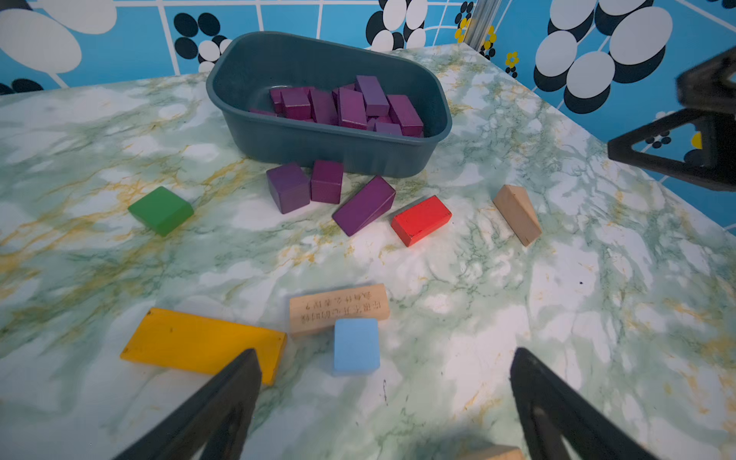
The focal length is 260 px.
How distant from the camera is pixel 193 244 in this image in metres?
0.216

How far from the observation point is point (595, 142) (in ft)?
1.545

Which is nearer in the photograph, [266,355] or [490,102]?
[266,355]

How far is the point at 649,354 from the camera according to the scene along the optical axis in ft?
0.809

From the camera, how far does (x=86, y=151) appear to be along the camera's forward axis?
24.4cm

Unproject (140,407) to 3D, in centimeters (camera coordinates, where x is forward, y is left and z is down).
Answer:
(15.6, 14.5, 10.9)

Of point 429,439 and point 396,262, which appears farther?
point 396,262

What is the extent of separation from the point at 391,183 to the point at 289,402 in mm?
217

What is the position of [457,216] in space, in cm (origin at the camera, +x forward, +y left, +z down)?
(29.8, -8.9, 0.1)

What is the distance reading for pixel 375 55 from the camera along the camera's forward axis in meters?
0.339

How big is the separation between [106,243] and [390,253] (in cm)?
23.2

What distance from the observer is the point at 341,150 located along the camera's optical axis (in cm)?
26.1

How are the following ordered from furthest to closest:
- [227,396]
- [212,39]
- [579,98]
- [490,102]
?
[579,98] > [490,102] > [212,39] > [227,396]

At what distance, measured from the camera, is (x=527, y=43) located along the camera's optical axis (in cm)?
57.9

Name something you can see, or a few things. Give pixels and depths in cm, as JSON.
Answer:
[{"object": "lettered bar", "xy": [338, 308], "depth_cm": 19.9}, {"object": "plank", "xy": [191, 342], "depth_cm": 16.6}, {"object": "cube", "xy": [357, 350], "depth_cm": 17.3}]

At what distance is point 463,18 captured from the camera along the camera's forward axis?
0.608 m

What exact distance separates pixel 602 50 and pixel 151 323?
29.26 inches

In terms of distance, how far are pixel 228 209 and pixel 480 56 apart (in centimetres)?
61.2
